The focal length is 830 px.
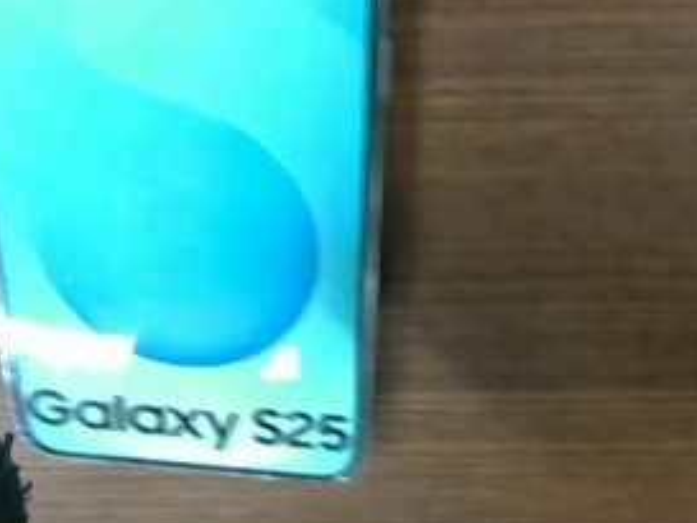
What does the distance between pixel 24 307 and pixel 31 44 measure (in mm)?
50

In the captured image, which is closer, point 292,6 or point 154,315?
point 292,6

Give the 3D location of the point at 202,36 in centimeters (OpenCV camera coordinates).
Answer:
(-2.3, -3.5, 13.1)

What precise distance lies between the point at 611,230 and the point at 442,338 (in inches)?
1.52

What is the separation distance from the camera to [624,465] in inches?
6.76

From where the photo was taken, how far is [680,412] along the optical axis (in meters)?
0.164

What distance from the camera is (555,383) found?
0.538 feet

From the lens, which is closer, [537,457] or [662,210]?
[662,210]

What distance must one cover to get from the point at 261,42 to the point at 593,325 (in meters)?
0.082

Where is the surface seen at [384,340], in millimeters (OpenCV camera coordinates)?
(7, 15, 164)

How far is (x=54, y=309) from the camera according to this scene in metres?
0.159

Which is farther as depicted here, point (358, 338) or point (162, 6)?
point (358, 338)

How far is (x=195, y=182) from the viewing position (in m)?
0.142

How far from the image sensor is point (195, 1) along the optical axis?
12.9cm

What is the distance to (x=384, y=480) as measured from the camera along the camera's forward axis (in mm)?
180

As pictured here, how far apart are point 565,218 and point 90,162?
0.083 meters

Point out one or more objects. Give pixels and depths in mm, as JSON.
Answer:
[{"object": "phone", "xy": [159, 126], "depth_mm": 139}]

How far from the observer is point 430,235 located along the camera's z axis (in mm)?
152
